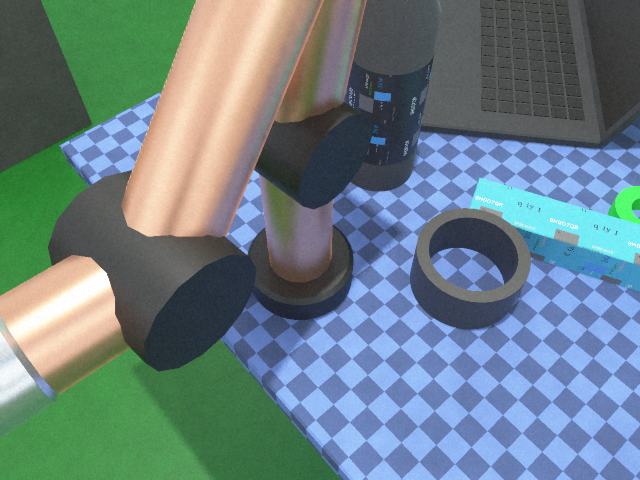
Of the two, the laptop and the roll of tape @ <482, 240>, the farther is the laptop.
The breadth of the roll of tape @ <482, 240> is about 9.3 cm.
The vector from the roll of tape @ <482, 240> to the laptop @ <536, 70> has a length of 26.7 cm.
